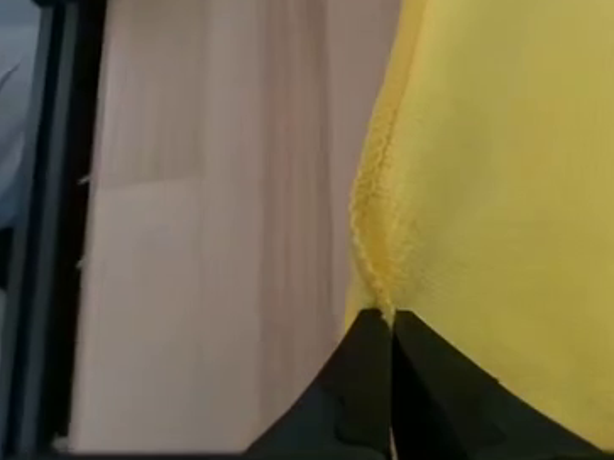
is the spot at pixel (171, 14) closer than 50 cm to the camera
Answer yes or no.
yes
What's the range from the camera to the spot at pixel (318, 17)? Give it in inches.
About 8.0 in.
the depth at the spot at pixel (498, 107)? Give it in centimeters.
Maybe 16.2 cm.
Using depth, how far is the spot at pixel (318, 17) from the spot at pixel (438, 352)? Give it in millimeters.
roughly 158 mm
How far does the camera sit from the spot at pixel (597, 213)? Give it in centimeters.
Roughly 15.0 cm.
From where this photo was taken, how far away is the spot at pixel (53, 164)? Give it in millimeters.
Depth: 224 mm.
